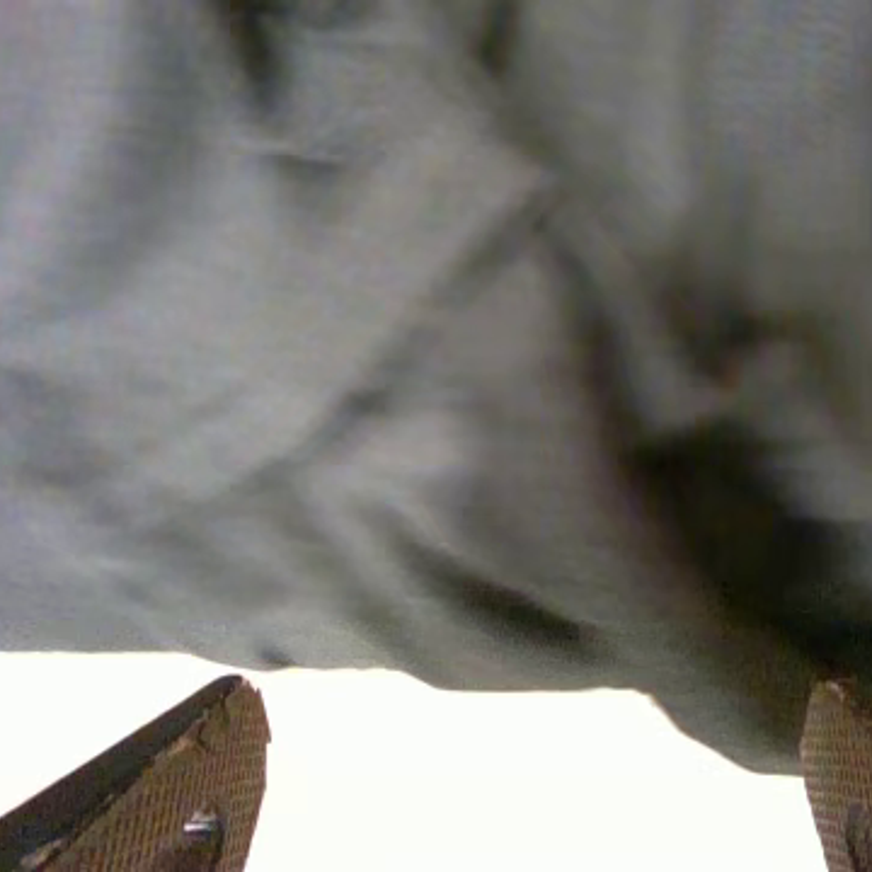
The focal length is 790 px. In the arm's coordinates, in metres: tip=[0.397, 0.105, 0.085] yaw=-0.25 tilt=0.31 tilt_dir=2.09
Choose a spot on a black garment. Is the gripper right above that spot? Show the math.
Black garment: at (350, 335)
Where the gripper would land: (618, 516)
Offset right in the image ≈ -0.065 m
Offset up in the image ≈ 0.038 m
Image right, in the arm's axes = (cos(yaw), sin(yaw)) = (cos(-0.25), sin(-0.25)) = (0.969, -0.247)
Image up, in the arm's axes = (-sin(yaw), cos(yaw)) = (0.247, 0.969)
Move = offset right × image right + offset up × image up = -0.065 × (0.969, -0.247) + 0.038 × (0.247, 0.969) = (-0.054, 0.053) m
Target = tip + move = (0.397, 0.105) + (-0.054, 0.053) = (0.343, 0.158) m
Distance to move = √((-0.054)² + 0.053²) = 0.076 m
Lined up (within 0.02 m)? 0.076 ≥ 0.02, so no
